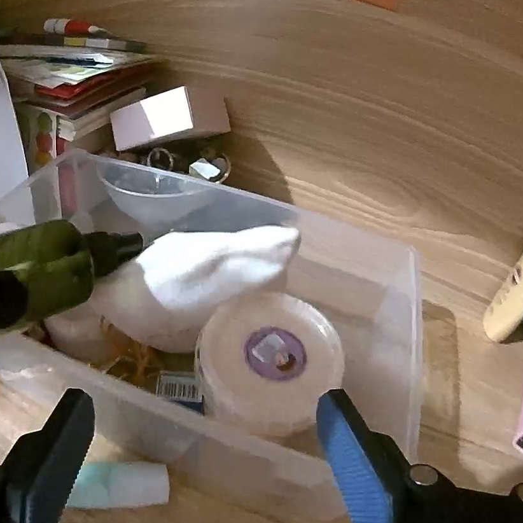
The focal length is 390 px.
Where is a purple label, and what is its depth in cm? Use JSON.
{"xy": [273, 366], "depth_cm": 16.4}
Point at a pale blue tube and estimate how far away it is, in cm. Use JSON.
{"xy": [121, 487], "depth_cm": 17.0}
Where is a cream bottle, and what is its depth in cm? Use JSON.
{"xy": [522, 286], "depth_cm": 22.5}
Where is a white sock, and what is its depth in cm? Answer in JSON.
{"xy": [216, 270], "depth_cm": 17.5}
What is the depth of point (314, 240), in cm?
24.2
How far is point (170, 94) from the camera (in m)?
0.251
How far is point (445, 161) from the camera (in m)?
0.248
